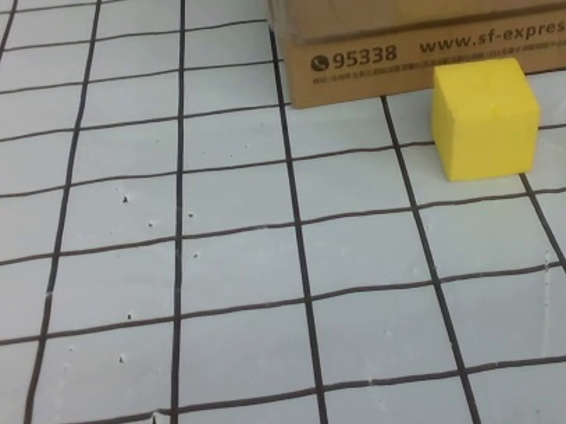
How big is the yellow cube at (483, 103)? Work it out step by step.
Physical size ≈ 5.1 cm
Edge pixels: (478, 62), (492, 176)
Apparent size = √((492 − 478)² + (176 − 62)²) = 115 px
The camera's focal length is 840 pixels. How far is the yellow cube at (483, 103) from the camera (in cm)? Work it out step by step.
Distance = focal length × physical size / apparent size = 840 × 5.1 / 115 = 37.3 cm
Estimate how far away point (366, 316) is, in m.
0.318
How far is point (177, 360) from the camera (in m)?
0.308
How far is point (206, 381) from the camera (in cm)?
30.1
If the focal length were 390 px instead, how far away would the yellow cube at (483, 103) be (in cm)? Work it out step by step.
Distance = focal length × physical size / apparent size = 390 × 5.1 / 115 = 17.3 cm
